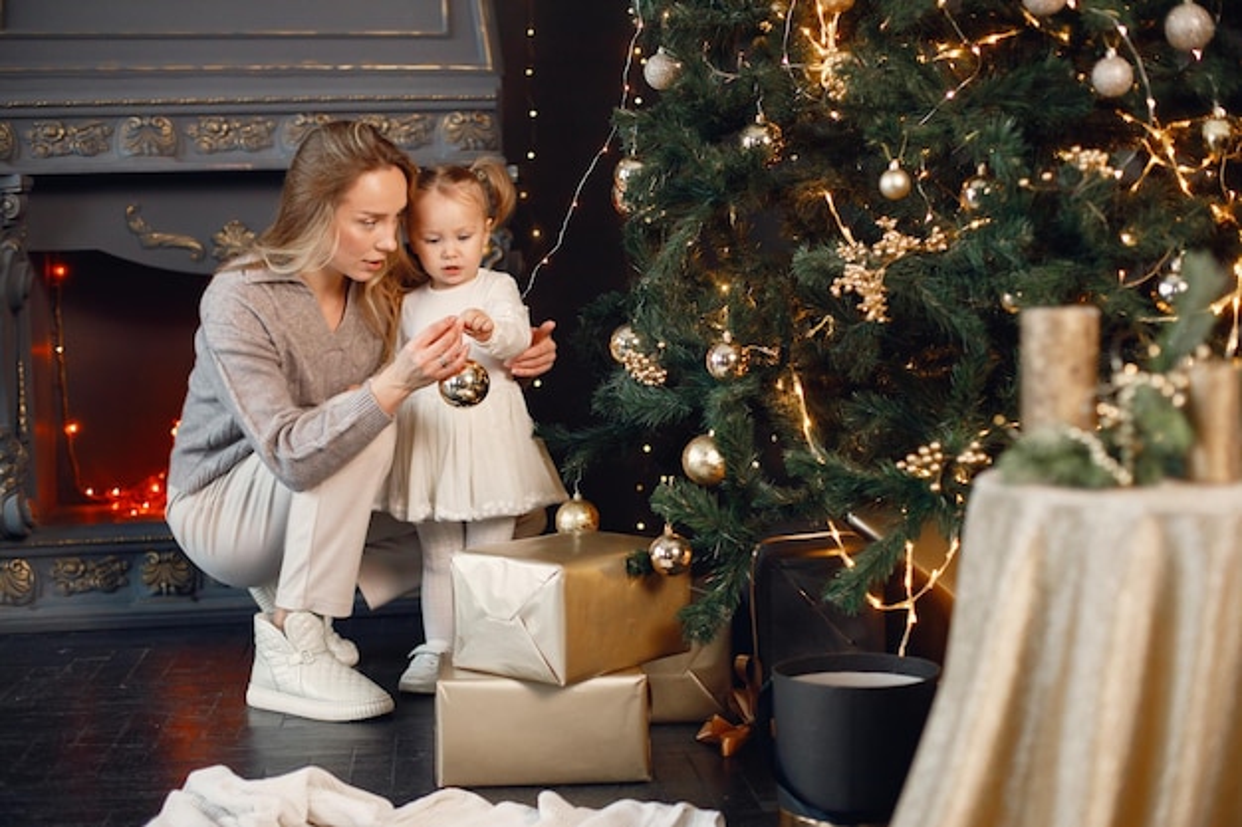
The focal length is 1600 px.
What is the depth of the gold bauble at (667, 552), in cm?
240.2
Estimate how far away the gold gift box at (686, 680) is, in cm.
259.6
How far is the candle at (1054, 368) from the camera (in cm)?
131.3
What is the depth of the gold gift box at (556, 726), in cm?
233.0
